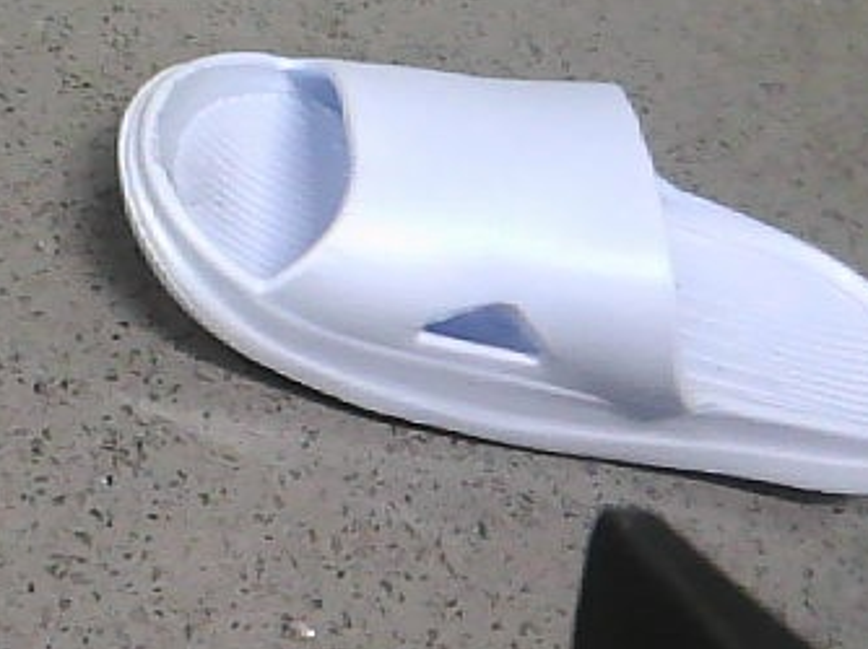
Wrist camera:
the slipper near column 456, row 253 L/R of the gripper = right
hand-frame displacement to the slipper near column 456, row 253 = right: 4.1 cm; down: 3.1 cm; forward: 16.2 cm
